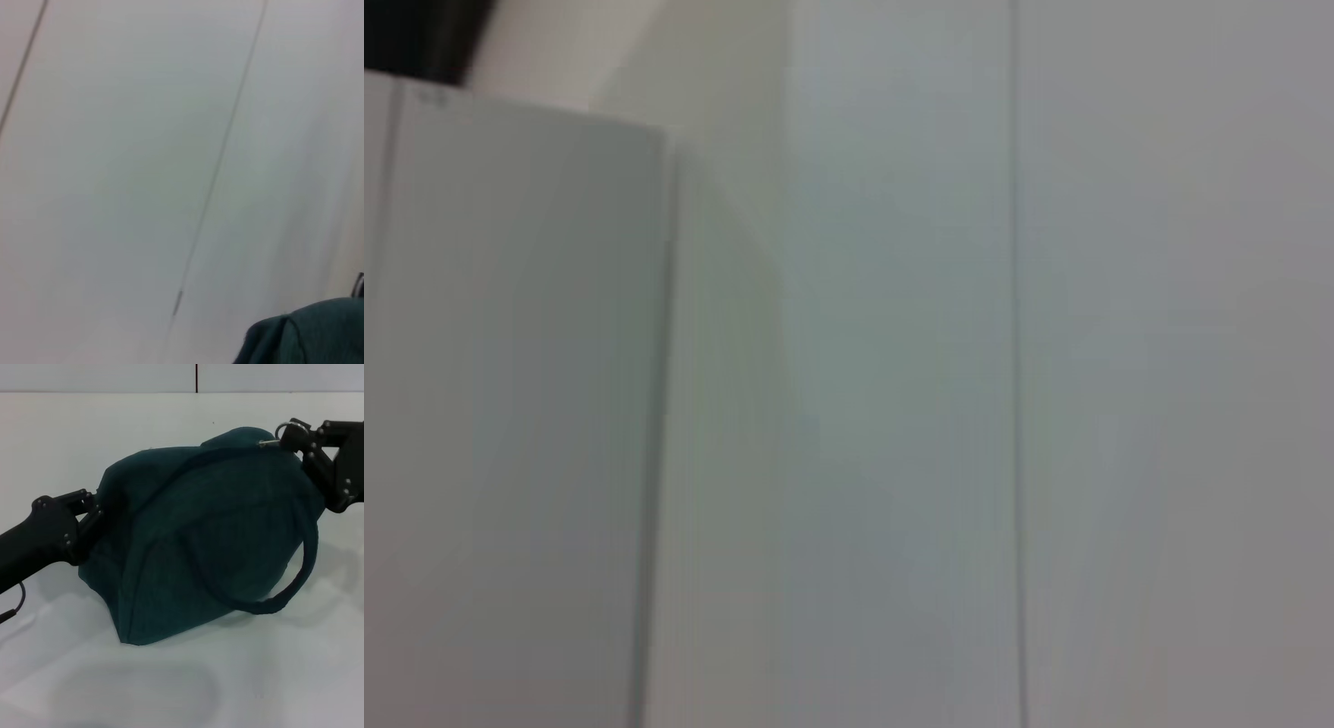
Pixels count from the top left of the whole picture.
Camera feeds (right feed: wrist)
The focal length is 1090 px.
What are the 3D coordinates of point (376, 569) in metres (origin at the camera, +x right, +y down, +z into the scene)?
(-0.478, 0.209, 1.108)

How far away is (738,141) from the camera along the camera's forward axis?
3.324ft

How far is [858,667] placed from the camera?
75.5 cm

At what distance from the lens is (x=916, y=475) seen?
0.716m

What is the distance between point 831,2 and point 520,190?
471mm

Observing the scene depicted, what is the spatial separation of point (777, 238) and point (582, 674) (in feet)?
1.740

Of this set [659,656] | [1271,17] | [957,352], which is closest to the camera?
[1271,17]

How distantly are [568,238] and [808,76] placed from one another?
412 millimetres

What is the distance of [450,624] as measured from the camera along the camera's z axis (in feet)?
3.661

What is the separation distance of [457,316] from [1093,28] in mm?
781

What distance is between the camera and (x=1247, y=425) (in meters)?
0.503

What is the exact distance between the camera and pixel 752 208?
38.33 inches

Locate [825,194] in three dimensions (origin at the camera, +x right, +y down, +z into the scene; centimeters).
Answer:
(-1.8, -13.1, 85.3)

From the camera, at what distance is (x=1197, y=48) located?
55.2cm

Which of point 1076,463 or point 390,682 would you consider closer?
point 1076,463

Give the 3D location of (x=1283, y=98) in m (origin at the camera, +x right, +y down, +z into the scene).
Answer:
(0.197, -0.120, 0.506)

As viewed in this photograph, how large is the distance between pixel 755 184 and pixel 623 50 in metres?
0.466

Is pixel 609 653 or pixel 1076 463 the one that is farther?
pixel 609 653

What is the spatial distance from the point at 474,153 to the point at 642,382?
301mm

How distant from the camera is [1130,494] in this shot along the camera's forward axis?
557mm

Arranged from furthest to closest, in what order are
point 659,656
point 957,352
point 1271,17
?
point 659,656 → point 957,352 → point 1271,17

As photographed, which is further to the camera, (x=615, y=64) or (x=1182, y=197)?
(x=615, y=64)

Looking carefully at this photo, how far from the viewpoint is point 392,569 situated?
111.1 centimetres
